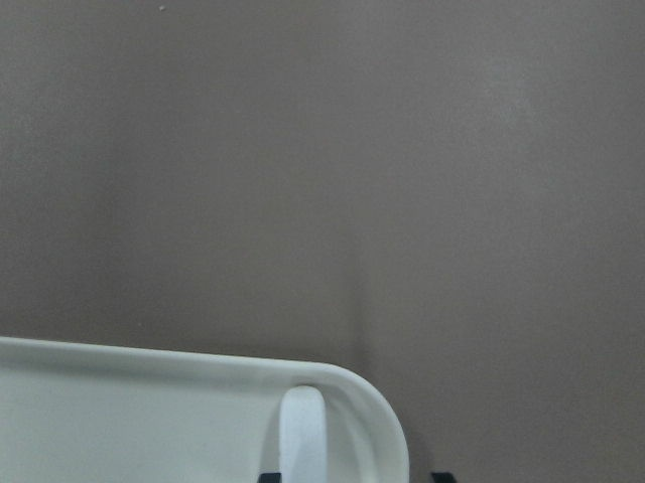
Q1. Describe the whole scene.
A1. Most of the view is a plain grey-brown surface. A white tray with a raised rim and rounded corner is partly visible at the lower left, holding a white object with a rounded end. Two small dark tips, probably the gripper's, show at the bottom edge.

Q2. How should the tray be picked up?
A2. Grip its raised rim and keep it level.

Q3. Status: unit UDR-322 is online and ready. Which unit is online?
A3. UDR-322

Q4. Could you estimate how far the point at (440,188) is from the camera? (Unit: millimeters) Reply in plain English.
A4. It's roughly 227 mm from the lens.

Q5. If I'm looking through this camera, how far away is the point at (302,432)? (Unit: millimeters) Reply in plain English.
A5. 173 mm, roughly.

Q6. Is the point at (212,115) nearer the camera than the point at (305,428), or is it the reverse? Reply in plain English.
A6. The point at (305,428) sits closer.

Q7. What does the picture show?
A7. A white tray with a rounded corner sits on a plain grey-brown surface, with a white, round-ended object inside it.

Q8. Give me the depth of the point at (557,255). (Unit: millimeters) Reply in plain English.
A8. Close to 219 mm.

